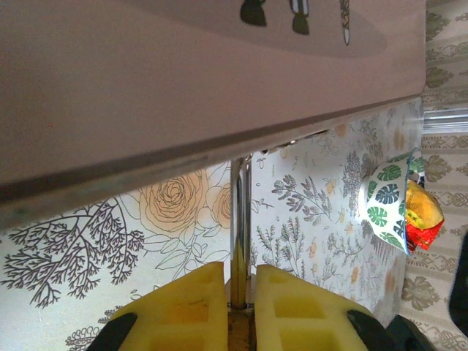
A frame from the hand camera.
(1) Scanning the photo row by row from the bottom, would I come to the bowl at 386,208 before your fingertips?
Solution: no
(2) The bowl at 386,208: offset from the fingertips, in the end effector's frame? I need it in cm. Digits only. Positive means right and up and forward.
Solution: (+15.3, -8.7, +18.0)
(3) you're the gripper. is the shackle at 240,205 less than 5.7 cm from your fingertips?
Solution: yes
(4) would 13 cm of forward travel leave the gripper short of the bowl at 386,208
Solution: yes
